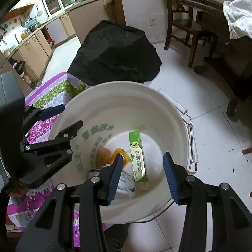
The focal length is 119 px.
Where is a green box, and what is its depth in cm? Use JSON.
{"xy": [139, 155], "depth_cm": 33.5}
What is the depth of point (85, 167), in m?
0.266
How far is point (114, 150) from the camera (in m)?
0.358
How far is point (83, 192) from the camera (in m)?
0.061
